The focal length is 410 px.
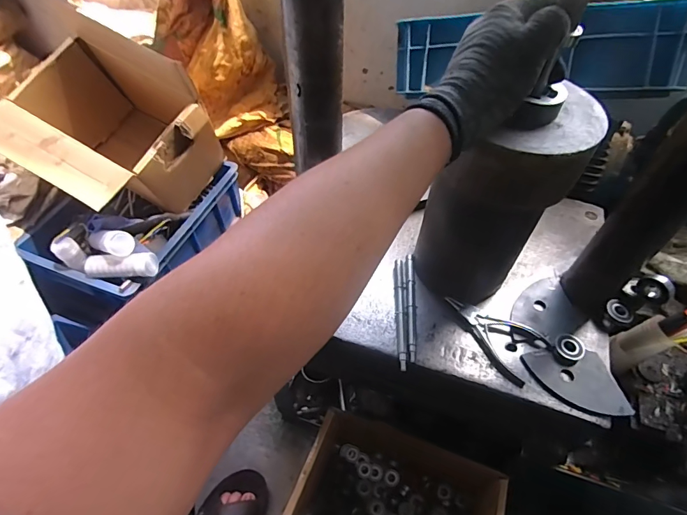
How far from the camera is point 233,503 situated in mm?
749

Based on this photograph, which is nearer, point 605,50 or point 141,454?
point 141,454

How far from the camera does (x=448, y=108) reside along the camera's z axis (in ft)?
0.986

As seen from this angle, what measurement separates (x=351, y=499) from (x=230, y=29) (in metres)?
1.034

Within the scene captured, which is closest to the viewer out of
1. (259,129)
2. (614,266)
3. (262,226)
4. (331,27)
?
(262,226)

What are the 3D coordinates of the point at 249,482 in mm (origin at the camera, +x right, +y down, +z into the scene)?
(-185, 446, 788)

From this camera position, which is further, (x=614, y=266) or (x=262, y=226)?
(x=614, y=266)

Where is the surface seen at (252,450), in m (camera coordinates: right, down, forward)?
(-0.195, 0.413, 0.856)

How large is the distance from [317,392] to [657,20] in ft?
2.810

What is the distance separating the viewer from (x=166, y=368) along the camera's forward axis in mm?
170

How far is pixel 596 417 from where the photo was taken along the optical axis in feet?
1.493

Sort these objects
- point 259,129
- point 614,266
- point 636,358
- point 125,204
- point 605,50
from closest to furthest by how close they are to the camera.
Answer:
point 614,266 → point 636,358 → point 605,50 → point 125,204 → point 259,129

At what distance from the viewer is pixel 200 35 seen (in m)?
0.988

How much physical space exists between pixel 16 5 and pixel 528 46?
5.464 feet

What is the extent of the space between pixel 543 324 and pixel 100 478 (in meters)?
0.523

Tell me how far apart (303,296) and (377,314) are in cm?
34.4

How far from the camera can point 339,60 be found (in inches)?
17.51

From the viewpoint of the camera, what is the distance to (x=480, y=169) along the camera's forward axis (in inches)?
14.97

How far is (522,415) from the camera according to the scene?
75.5 cm

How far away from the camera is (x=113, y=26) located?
0.929m

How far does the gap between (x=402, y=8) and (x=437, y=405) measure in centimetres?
88.8

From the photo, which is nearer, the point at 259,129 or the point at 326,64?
the point at 326,64

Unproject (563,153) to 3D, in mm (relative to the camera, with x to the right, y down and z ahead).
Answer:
(189, -89, 348)
